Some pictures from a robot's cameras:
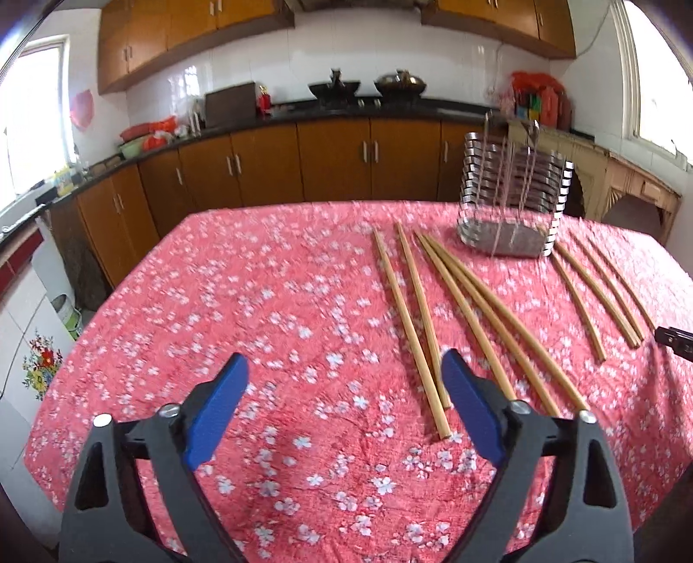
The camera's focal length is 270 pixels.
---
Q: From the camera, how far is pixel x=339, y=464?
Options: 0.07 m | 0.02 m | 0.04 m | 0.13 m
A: 0.13 m
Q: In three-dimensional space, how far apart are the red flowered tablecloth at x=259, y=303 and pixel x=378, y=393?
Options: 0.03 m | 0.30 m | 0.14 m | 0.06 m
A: 0.14 m
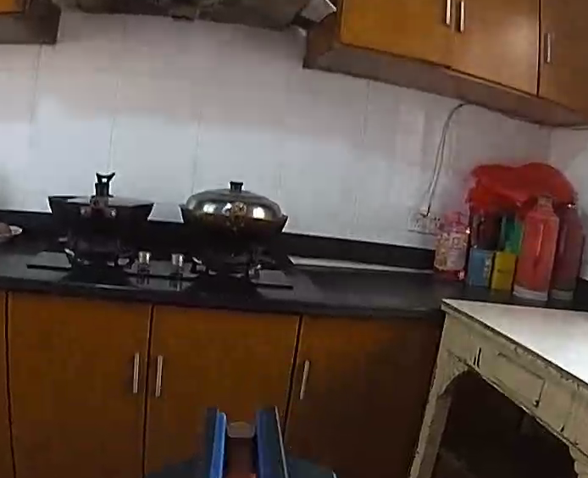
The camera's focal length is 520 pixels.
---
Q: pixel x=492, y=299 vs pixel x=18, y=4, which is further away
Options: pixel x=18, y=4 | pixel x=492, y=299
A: pixel x=492, y=299
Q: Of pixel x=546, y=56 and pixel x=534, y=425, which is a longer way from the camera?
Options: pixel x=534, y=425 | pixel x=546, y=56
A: pixel x=546, y=56
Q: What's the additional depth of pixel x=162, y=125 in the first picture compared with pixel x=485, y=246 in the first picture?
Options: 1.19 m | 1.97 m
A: 1.19 m
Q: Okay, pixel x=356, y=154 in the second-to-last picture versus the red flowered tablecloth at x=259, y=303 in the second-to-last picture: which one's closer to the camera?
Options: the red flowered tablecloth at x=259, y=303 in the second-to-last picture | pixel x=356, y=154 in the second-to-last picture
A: the red flowered tablecloth at x=259, y=303 in the second-to-last picture
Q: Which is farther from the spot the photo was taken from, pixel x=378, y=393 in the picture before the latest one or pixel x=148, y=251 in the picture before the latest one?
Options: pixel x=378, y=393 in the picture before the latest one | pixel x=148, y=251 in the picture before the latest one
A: pixel x=148, y=251 in the picture before the latest one
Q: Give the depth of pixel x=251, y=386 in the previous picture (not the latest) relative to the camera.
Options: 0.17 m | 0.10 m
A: 0.17 m
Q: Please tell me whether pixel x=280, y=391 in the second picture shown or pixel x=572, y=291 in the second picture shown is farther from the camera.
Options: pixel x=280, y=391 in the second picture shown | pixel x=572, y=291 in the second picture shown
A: pixel x=572, y=291 in the second picture shown
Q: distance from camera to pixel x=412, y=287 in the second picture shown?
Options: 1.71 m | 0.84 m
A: 1.71 m
